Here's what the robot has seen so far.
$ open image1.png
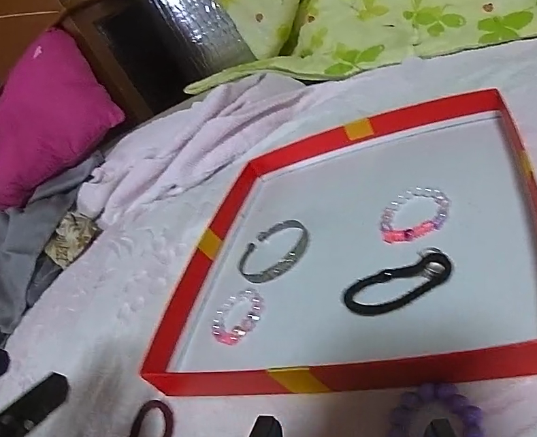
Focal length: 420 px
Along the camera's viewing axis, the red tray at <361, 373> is 0.188 m out.
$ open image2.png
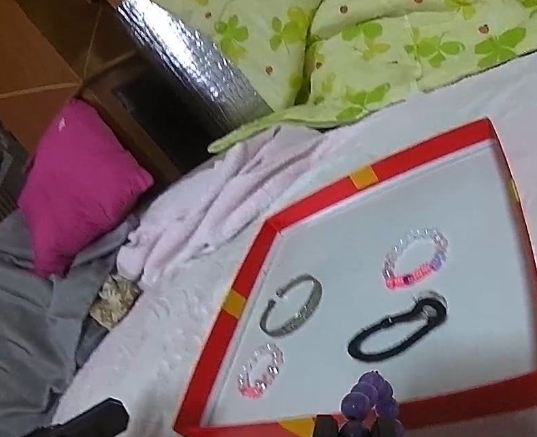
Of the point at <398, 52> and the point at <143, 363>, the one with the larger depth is the point at <398, 52>.
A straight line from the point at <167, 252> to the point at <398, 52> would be 0.569 m long.
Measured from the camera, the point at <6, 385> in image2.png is 0.718 m away.
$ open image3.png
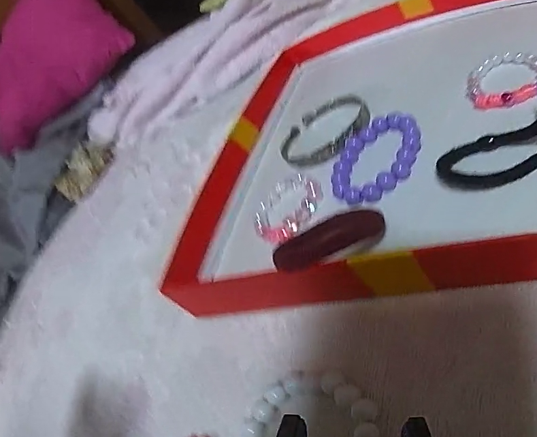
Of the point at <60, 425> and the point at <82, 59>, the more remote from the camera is the point at <82, 59>.
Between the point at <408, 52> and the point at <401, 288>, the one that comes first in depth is the point at <401, 288>.
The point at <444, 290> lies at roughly 0.148 m from the camera.
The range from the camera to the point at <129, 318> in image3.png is 0.290 m.
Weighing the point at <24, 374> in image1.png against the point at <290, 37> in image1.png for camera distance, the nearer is the point at <24, 374> in image1.png.
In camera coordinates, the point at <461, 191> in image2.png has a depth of 0.316 m.
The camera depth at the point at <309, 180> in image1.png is 0.405 m.
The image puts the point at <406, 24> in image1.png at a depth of 0.685 m.
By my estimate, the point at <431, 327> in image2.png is 0.227 m from the camera.
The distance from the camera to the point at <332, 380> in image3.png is 0.153 m.
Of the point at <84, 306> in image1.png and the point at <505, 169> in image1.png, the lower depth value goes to the point at <505, 169> in image1.png.
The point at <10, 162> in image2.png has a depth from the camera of 3.963 m.
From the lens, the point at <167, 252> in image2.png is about 0.771 m away.
